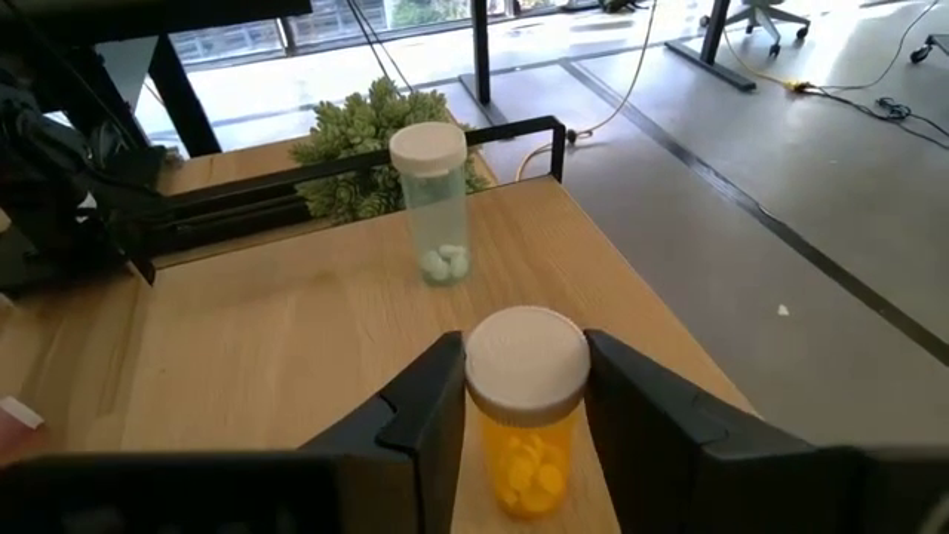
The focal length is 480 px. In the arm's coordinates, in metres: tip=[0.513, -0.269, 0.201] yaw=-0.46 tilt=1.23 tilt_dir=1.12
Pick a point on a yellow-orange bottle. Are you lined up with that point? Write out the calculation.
Yellow-orange bottle: at (525, 346)
Where the gripper would land if lowered straight down: (530, 349)
Error right in the image ~ -0.002 m
Error up in the image ~ -0.004 m
Image right, in the arm's axes = (cos(yaw), sin(yaw)) = (cos(-0.46), sin(-0.46)) = (0.896, -0.444)
Image up, in the arm's axes = (-sin(yaw), cos(yaw)) = (0.444, 0.896)
Move = error right * image right + error up * image up = -0.002 * (0.896, -0.444) + (-0.004) * (0.444, 0.896) = (-0.004, -0.003) m
Goal = tip + move = (0.513, -0.269) + (-0.004, -0.003) = (0.509, -0.272) m
Length of the move = sqrt((-0.004)**2 + (-0.003)**2) = 0.005 m
Lined up (within 0.02 m)? 0.005 < 0.02, so yes
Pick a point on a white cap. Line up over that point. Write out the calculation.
White cap: at (426, 146)
Where the gripper would land if lowered straight down: (530, 349)
Error right in the image ~ -0.030 m
Error up in the image ~ 0.081 m
Image right, in the arm's axes = (cos(yaw), sin(yaw)) = (cos(-0.46), sin(-0.46)) = (0.896, -0.444)
Image up, in the arm's axes = (-sin(yaw), cos(yaw)) = (0.444, 0.896)
Move = error right * image right + error up * image up = -0.030 * (0.896, -0.444) + 0.081 * (0.444, 0.896) = (0.009, 0.086) m
Goal = tip + move = (0.513, -0.269) + (0.009, 0.086) = (0.522, -0.183) m
Length of the move = sqrt(0.009**2 + 0.086**2) = 0.086 m
Lined up already (within 0.02 m)? 0.086 >= 0.02, so no
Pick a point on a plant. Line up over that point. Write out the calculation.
Plant: at (358, 195)
Where the gripper would land if lowered straight down: (530, 349)
Error right in the image ~ -0.106 m
Error up in the image ~ 0.227 m
Image right, in the arm's axes = (cos(yaw), sin(yaw)) = (cos(-0.46), sin(-0.46)) = (0.896, -0.444)
Image up, in the arm's axes = (-sin(yaw), cos(yaw)) = (0.444, 0.896)
Move = error right * image right + error up * image up = -0.106 * (0.896, -0.444) + 0.227 * (0.444, 0.896) = (0.006, 0.250) m
Goal = tip + move = (0.513, -0.269) + (0.006, 0.250) = (0.519, -0.019) m
Length of the move = sqrt(0.006**2 + 0.250**2) = 0.250 m
Lined up already (within 0.02 m)? 0.250 >= 0.02, so no
